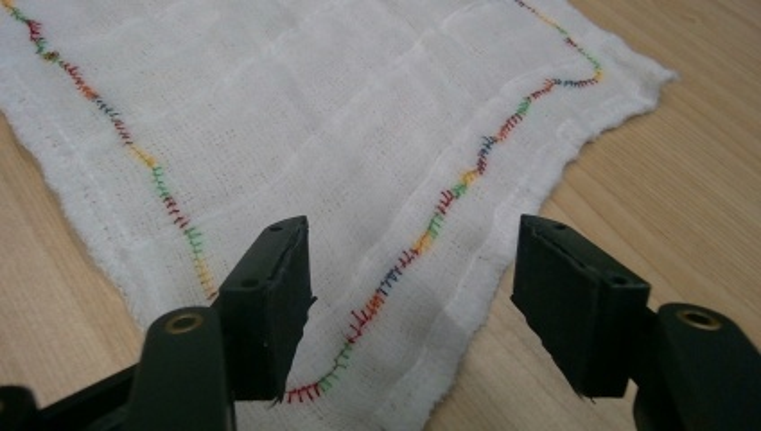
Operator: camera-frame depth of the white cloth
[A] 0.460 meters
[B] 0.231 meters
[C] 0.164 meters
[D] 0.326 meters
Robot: C
